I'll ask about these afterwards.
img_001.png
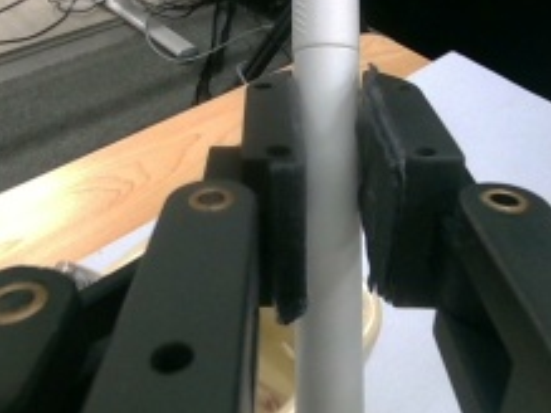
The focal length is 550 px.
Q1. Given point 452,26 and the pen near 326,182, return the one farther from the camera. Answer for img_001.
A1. Point 452,26 is the farther one.

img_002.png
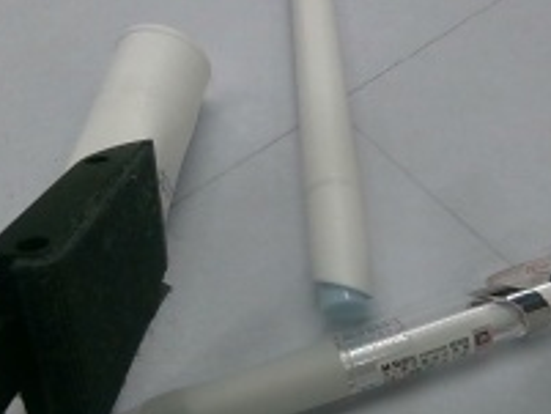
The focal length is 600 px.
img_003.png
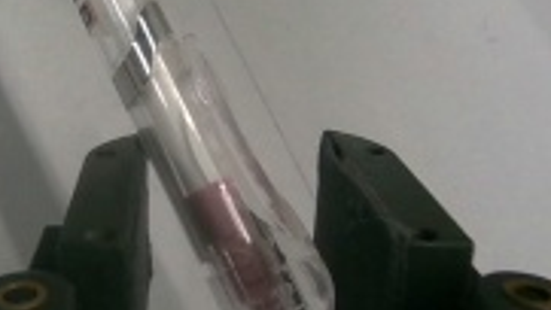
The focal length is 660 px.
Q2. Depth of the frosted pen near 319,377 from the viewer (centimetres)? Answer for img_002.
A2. It's 11.2 cm away.

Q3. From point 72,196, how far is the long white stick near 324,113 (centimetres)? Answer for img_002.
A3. 7.9 cm

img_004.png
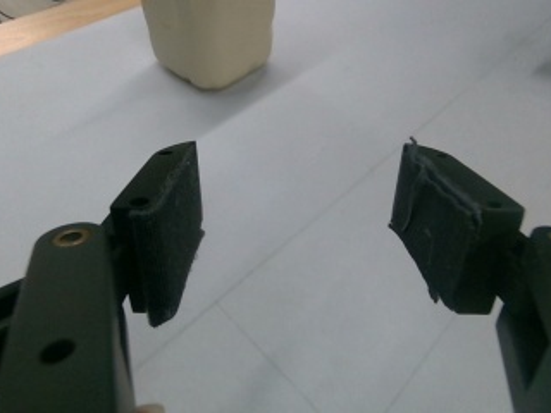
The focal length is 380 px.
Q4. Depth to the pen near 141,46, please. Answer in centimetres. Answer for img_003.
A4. Depth: 8.2 cm.

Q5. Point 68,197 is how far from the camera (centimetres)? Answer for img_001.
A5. 38.0 cm.

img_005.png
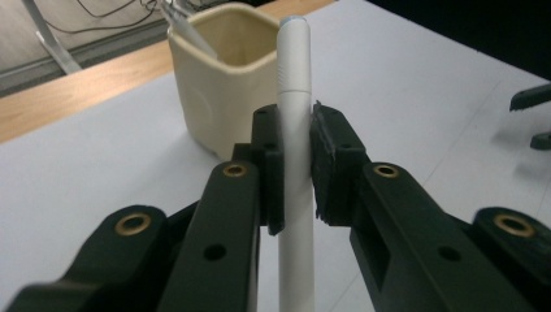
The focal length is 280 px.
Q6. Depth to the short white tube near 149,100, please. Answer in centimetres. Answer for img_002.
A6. I'd estimate 13.9 cm.

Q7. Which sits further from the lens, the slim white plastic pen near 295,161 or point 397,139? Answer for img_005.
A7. Point 397,139 is further.

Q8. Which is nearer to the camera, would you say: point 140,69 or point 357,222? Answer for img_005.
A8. Point 357,222, I think.

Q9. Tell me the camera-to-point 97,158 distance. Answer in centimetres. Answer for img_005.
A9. That's 25.6 cm.

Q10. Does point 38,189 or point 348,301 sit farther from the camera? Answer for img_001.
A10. The farther one is point 38,189.

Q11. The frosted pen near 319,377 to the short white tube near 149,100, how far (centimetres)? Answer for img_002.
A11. It comes to 7.3 cm.

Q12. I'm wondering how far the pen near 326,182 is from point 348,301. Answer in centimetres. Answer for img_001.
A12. 2.4 cm

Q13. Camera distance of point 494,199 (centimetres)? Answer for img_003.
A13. The camera is 19.5 cm from point 494,199.

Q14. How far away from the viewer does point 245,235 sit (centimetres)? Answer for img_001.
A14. About 7.3 cm from the camera.

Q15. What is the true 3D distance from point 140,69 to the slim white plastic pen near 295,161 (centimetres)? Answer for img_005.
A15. ~34.7 cm

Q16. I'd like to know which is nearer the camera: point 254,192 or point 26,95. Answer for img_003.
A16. Pretty sure it's point 254,192.

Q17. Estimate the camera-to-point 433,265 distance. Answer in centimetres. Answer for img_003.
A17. Maybe 7.7 cm.

